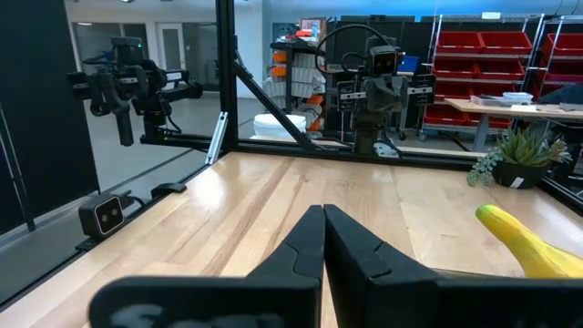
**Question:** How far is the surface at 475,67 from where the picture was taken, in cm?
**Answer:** Approx. 379.1 cm.

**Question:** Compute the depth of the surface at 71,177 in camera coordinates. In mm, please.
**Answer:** Approx. 2147 mm.

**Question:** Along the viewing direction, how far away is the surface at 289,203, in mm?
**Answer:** Approx. 518 mm.

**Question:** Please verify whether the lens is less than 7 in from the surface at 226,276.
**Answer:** Nope.

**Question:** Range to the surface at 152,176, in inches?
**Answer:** Approx. 110.9 in.

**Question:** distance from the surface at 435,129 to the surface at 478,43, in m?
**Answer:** Approx. 1.186 m.

